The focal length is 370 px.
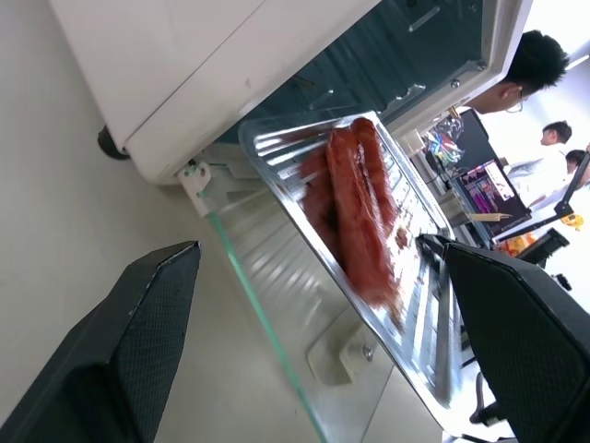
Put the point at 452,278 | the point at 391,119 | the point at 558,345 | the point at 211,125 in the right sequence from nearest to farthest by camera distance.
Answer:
the point at 558,345, the point at 452,278, the point at 211,125, the point at 391,119

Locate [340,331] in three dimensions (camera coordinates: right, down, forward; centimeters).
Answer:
(3.2, 7.5, 25.1)

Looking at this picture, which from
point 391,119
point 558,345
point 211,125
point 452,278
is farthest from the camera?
point 391,119

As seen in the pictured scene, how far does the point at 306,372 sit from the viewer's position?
207mm

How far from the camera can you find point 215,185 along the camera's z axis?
6.74 inches

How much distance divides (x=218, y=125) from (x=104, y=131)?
0.068 meters

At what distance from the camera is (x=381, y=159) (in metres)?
0.221

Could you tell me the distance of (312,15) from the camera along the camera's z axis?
113 mm

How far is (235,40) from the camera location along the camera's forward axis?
12.6 cm

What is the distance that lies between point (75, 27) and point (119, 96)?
0.128 ft

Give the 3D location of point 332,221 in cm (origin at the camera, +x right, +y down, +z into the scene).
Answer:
(1.8, -0.1, 17.4)

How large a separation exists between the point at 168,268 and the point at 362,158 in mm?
154

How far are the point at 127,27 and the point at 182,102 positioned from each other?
1.58 inches

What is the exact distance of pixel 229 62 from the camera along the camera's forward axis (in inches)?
5.10

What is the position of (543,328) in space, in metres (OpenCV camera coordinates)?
(0.044, 0.019, 0.064)

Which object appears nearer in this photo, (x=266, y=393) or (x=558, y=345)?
(x=558, y=345)

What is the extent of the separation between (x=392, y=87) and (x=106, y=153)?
30.1 cm

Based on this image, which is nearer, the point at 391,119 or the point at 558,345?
the point at 558,345

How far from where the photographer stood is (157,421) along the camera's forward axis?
2.83 inches

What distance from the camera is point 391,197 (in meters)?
0.205

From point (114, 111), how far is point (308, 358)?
16.4cm

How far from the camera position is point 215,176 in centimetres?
17.0

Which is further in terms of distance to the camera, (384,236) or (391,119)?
(391,119)
